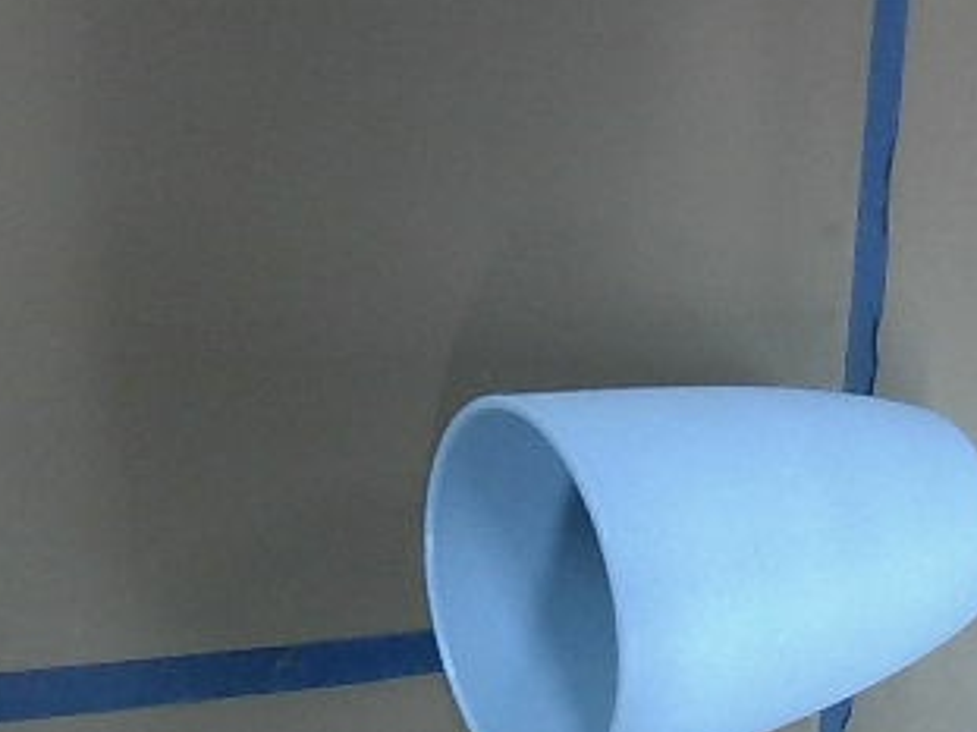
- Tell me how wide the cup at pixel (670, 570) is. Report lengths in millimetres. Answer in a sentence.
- The span of the cup at pixel (670, 570) from edge to edge is 68 millimetres.
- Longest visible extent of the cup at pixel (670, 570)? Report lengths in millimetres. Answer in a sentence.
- The maximum extent of the cup at pixel (670, 570) is roughly 121 millimetres.
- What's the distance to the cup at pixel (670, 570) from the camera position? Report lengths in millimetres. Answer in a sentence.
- The depth of the cup at pixel (670, 570) is 250 millimetres.
